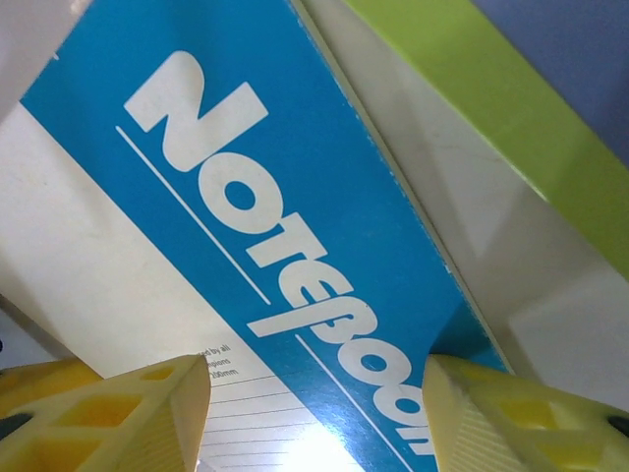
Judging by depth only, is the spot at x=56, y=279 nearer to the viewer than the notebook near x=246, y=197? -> No.
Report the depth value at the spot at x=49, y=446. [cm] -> About 6.0 cm.
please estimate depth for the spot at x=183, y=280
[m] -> About 0.098 m.
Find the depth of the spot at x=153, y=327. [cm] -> About 11.6 cm.
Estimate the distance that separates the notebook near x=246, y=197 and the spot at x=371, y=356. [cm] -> About 4.9 cm.
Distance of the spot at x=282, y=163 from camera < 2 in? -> No.
